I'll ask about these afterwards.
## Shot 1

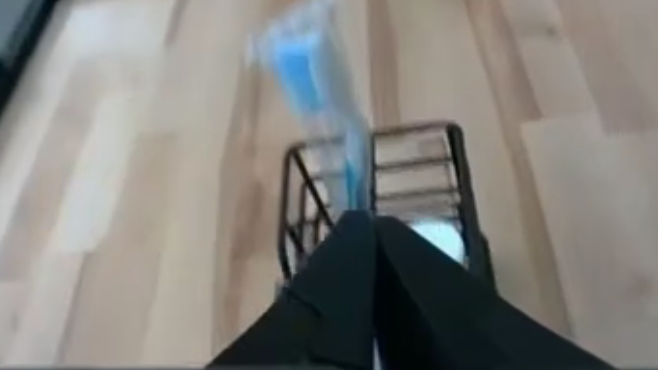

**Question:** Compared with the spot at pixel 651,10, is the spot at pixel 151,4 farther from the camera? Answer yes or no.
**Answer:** yes

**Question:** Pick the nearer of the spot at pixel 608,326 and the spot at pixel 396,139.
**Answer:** The spot at pixel 608,326 is in front.

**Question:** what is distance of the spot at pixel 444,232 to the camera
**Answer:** 24.5 cm, roughly.

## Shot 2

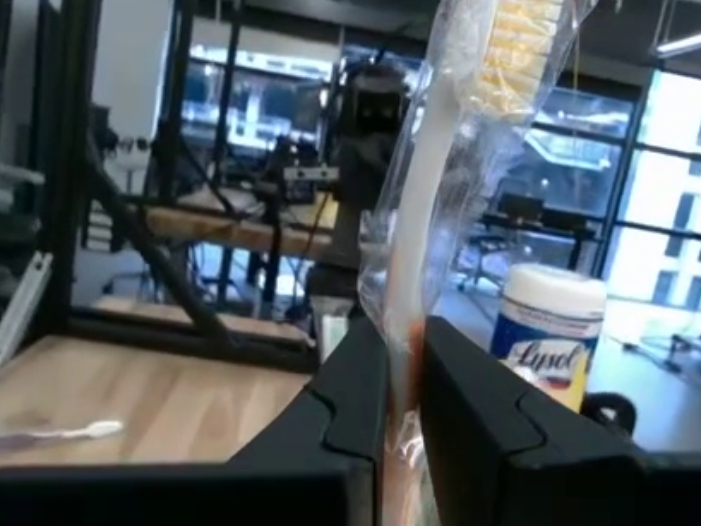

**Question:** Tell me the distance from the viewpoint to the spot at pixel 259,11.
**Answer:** The camera is 439.2 cm from the spot at pixel 259,11.

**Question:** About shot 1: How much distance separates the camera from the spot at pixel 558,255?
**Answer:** Approximately 34.0 cm.

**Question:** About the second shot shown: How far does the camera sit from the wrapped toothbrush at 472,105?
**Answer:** It's roughly 9.9 cm from the lens.

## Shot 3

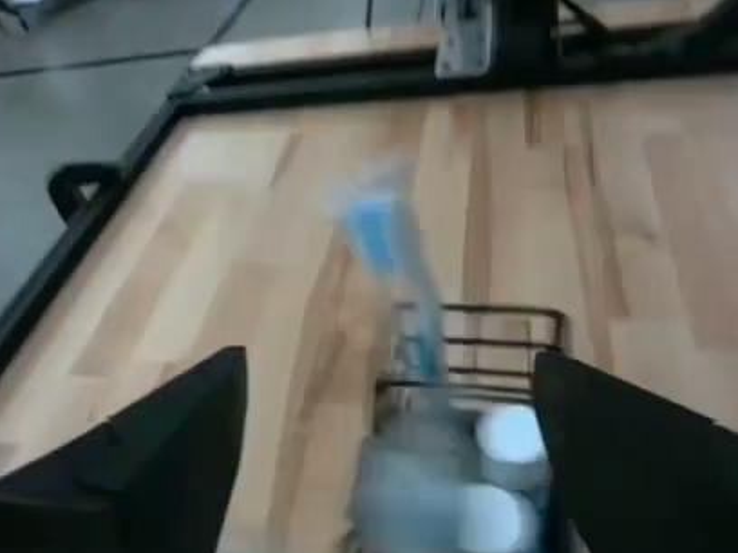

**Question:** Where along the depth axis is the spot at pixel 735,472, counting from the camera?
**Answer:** Roughly 6.5 cm from the viewpoint.

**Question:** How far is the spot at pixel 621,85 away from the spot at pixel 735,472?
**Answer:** 61.3 cm

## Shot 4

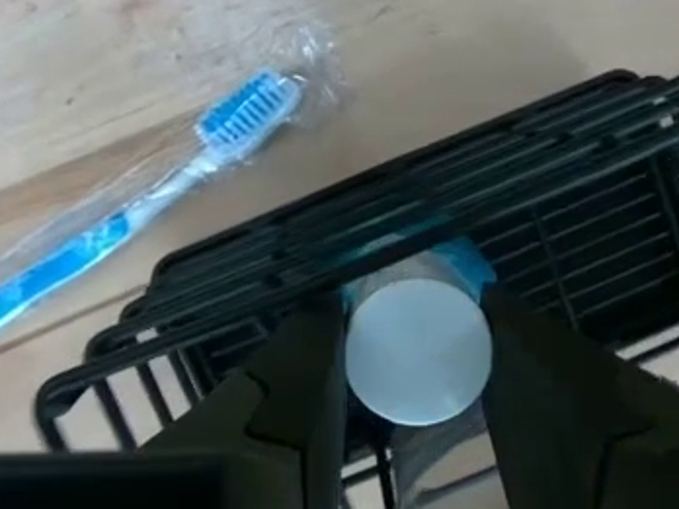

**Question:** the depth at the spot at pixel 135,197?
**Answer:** 19.4 cm, roughly.

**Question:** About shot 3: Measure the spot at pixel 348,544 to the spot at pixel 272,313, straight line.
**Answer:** 18.4 cm

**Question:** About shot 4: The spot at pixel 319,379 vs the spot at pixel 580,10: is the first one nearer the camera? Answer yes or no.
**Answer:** yes

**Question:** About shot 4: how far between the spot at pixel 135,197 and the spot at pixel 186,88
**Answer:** Around 3.6 cm.

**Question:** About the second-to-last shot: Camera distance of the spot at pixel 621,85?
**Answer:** The spot at pixel 621,85 sits about 59.8 cm away.

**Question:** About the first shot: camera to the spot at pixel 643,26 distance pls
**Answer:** Roughly 43.3 cm.

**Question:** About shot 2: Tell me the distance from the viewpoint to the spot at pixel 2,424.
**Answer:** Depth: 51.3 cm.

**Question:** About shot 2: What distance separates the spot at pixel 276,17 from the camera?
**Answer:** Close to 439.3 cm.

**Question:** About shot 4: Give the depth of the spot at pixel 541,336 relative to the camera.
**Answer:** I'd say 8.4 cm.

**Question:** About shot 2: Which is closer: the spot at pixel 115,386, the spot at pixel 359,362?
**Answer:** The spot at pixel 359,362.

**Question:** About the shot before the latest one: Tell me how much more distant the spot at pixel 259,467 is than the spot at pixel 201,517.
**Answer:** Close to 26.2 cm.

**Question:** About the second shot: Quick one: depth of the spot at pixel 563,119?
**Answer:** Around 471.4 cm.

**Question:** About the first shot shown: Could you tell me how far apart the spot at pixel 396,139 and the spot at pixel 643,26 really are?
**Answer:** Looks like 19.4 cm.

